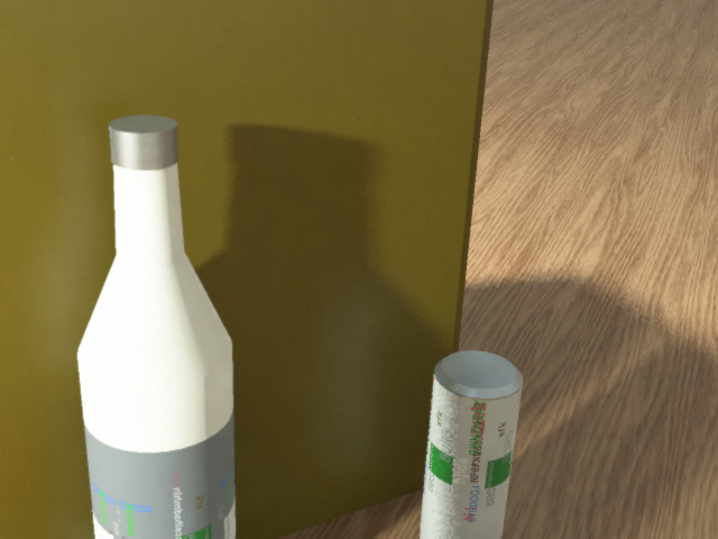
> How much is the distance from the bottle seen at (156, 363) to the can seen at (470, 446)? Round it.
21 centimetres
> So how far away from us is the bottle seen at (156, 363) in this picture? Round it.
42 centimetres
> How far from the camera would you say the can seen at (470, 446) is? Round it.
55 centimetres
